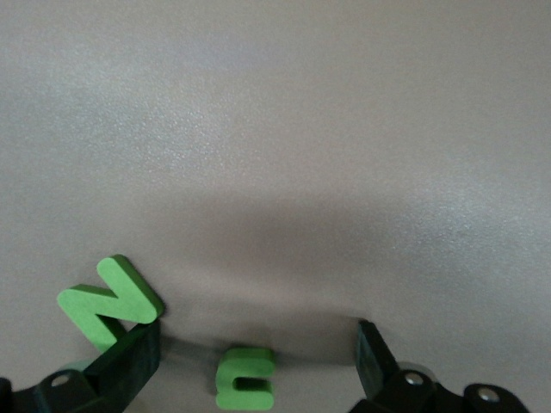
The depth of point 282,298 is 14.2 cm.
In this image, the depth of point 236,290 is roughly 14.1 cm.
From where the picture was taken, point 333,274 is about 14.2 cm away.
